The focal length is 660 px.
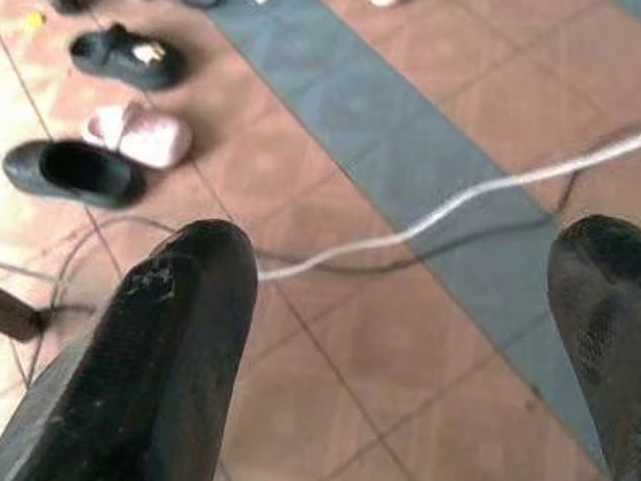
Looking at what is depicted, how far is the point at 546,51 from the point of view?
1.000m

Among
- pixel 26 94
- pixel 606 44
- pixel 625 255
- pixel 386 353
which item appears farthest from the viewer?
pixel 26 94

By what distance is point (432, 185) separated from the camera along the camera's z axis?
3.098 feet

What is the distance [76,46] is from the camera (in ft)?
3.829

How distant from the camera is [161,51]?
1104 millimetres

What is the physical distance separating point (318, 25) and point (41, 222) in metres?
0.563

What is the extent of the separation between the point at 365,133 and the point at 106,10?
60.4 cm

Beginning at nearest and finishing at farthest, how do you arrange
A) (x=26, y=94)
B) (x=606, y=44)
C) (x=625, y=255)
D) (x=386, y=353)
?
(x=625, y=255)
(x=386, y=353)
(x=606, y=44)
(x=26, y=94)

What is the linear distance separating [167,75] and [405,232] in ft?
1.649

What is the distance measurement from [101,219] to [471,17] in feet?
2.248

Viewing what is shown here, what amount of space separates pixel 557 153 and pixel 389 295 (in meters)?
0.323

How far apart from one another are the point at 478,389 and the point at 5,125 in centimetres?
92.3

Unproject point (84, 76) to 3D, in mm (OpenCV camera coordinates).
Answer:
(-424, -295, 1188)

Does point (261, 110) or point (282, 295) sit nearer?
point (282, 295)

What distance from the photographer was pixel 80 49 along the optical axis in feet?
3.815

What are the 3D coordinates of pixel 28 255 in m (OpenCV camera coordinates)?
(-0.455, 0.022, 1.044)

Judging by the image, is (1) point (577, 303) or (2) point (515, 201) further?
(2) point (515, 201)

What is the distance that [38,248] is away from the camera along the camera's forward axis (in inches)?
41.13

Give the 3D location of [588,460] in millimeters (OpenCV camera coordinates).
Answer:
(308, 254, 741)

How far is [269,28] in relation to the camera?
45.08 inches

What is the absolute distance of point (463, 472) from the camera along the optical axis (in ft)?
2.524

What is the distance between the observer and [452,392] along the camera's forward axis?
0.814 m

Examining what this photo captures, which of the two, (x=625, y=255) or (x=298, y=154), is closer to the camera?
(x=625, y=255)
